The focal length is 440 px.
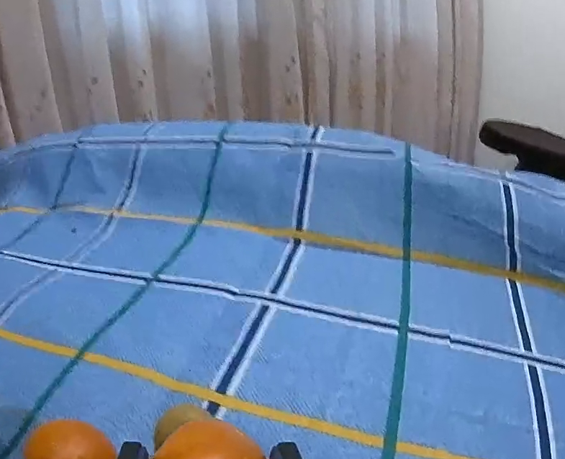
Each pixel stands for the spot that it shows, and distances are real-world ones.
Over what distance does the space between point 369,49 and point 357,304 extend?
1.574m

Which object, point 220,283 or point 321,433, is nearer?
point 321,433

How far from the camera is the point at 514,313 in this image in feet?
0.805

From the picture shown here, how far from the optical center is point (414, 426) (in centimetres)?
17.1

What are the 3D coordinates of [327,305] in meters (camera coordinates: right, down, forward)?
(0.026, 0.042, 0.248)

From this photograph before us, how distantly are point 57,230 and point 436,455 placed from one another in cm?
33.2

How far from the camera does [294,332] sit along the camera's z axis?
22.6 cm

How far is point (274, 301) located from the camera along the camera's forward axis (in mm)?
251

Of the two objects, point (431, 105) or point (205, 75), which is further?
point (431, 105)

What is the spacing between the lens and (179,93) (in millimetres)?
1217

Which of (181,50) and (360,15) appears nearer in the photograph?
(181,50)

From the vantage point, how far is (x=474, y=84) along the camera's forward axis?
210.2 centimetres

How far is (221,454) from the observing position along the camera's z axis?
0.312 ft

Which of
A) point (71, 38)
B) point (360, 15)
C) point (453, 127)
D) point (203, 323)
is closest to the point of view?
point (203, 323)

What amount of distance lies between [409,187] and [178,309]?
184 millimetres

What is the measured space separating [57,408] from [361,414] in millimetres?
138

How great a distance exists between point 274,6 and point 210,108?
396mm

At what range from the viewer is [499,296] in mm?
260

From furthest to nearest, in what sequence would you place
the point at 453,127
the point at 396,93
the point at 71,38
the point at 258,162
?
1. the point at 453,127
2. the point at 396,93
3. the point at 71,38
4. the point at 258,162

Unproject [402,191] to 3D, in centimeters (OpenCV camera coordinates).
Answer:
(8.7, -3.0, 31.4)

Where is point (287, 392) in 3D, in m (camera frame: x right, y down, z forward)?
(0.003, 0.072, 0.187)

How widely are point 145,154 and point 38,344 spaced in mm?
218

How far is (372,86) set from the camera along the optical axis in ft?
5.443
